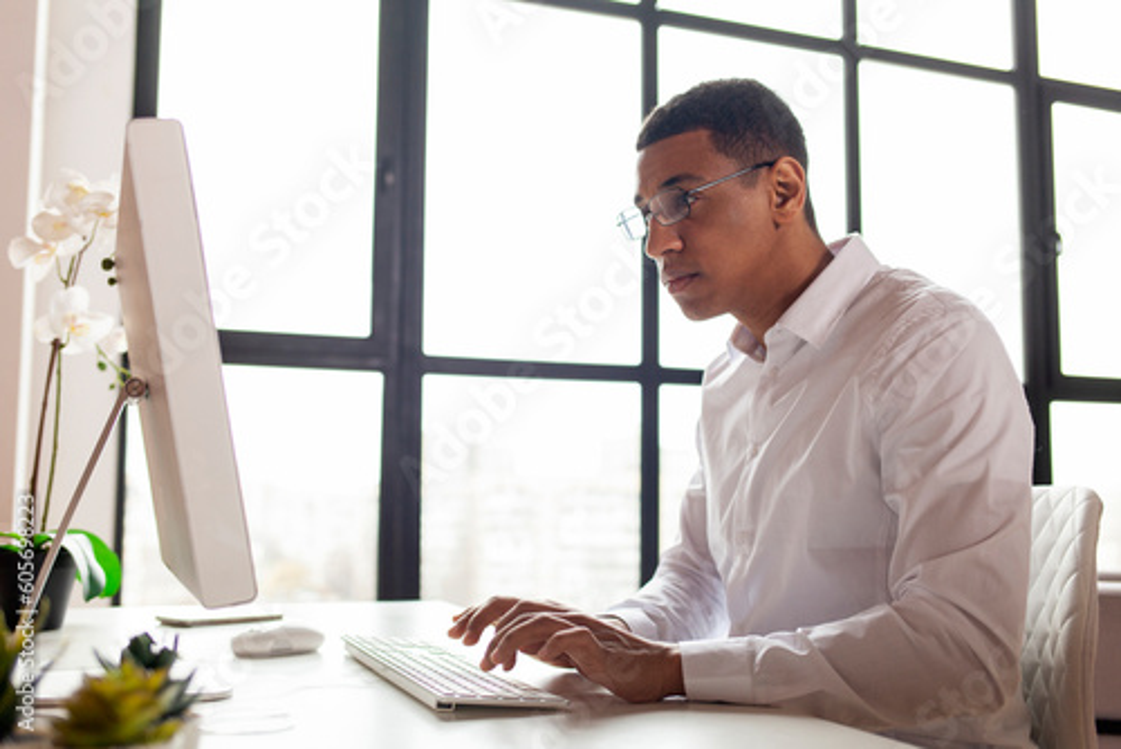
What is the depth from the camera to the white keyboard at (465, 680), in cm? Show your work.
Opposite edges: (343, 639), (569, 704)
Actual size parallel to the image plane ≈ 23.5 cm
Size in pixels = √((569 - 343)² + (704 - 639)²) = 235 px
Focal length ≈ 1000 px
Depth = focal length × actual size / size in pixels = 1000 × 23.5 / 235 = 100.0 cm
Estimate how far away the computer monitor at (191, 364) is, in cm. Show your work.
Opposite edges: (136, 118), (216, 610)
Actual size parallel to the image plane ≈ 36.4 cm
Size in pixels = √((216 - 136)² + (610 - 118)²) = 498 px
Depth = focal length × actual size / size in pixels = 1000 × 36.4 / 498 = 73.1 cm
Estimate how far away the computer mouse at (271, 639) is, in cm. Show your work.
Opposite edges: (230, 646), (324, 635)
Actual size parallel to the image plane ≈ 11.6 cm
Size in pixels = √((324 - 230)² + (646 - 635)²) = 95 px
Depth = focal length × actual size / size in pixels = 1000 × 11.6 / 95 = 122.1 cm
